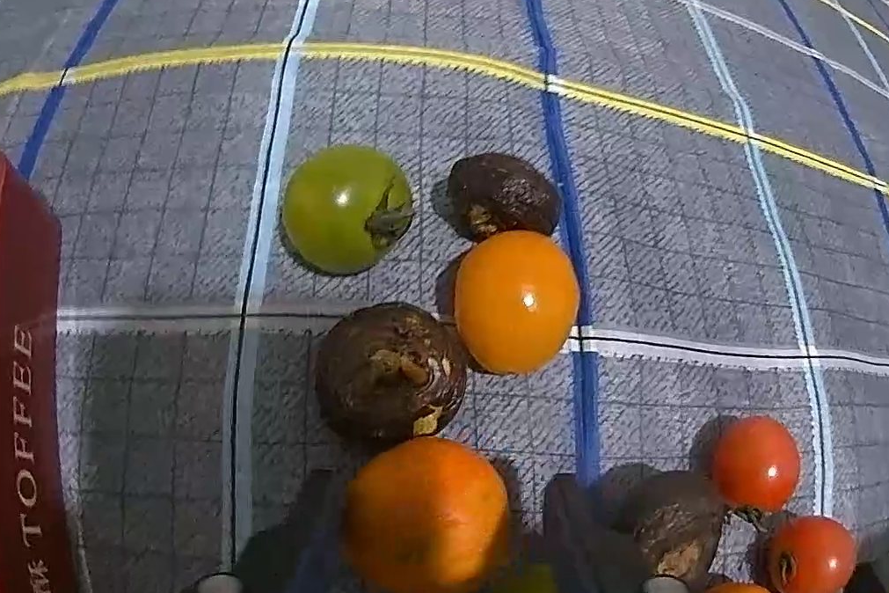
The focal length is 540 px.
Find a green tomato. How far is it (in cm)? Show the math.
Pixel: (346, 210)
Opposite edges: (298, 254), (392, 160)
Size in pixels = √((392 - 298)² + (254 - 160)²) = 133 px
Actual size ≈ 3.7 cm
Depth = focal length · actual size / size in pixels = 540 · 3.7 / 133 = 15.0 cm
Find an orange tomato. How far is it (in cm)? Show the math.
Pixel: (517, 286)
Opposite edges: (517, 230), (517, 372)
Size in pixels = 372 - 230 = 142 px
Actual size ≈ 3.8 cm
Depth = focal length · actual size / size in pixels = 540 · 3.8 / 142 = 14.5 cm
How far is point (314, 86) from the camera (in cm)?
18.2
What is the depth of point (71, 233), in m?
0.153
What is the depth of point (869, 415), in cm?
17.8
